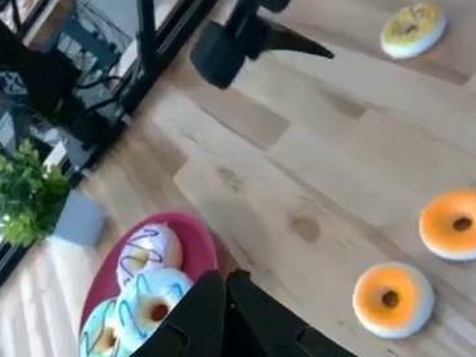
Estimate how far the orange donut seen at (x=467, y=220) sits to the left or right of the gripper tips. Roughly is fine.
Answer:
Right by 167 millimeters.
Along the gripper's forward direction, how far do the fingertips have left to the orange donut seen at (x=467, y=220)? Roughly is fine.
Answer:
160 millimeters.
